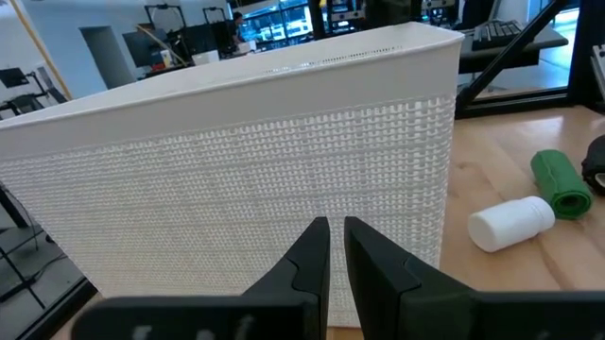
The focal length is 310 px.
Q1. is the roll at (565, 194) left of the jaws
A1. no

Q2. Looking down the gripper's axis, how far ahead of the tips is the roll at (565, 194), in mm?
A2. 187mm

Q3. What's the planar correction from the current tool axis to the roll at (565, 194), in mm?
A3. 255mm right; 70mm down

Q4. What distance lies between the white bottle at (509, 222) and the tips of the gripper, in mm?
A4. 260mm

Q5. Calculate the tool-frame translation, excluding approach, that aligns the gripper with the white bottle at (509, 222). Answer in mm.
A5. 184mm right; 88mm down

